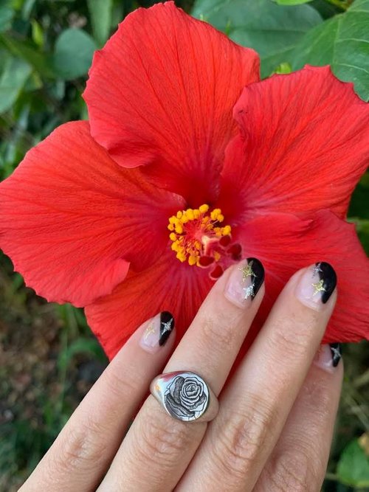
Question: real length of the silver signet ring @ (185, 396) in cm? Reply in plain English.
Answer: The actual length of the silver signet ring @ (185, 396) is close to 2.3 centimetres.

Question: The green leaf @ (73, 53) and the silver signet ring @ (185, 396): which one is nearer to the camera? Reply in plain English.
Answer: Looking at the green leaf @ (73, 53) and the silver signet ring @ (185, 396), the camera sits closer to the silver signet ring.

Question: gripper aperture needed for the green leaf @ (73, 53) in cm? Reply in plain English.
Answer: A grasp on the green leaf @ (73, 53) requires a jaw opening of about 2.3 centimetres.

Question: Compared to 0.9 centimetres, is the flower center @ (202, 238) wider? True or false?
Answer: true

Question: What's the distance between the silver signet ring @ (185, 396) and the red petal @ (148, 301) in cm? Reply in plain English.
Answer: A string stretched from the silver signet ring @ (185, 396) to the red petal @ (148, 301) would measure 3.3 centimetres.

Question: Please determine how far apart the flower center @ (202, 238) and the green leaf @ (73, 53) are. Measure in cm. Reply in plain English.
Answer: As the crow flies, the flower center @ (202, 238) to the green leaf @ (73, 53) is 14.4 centimetres.

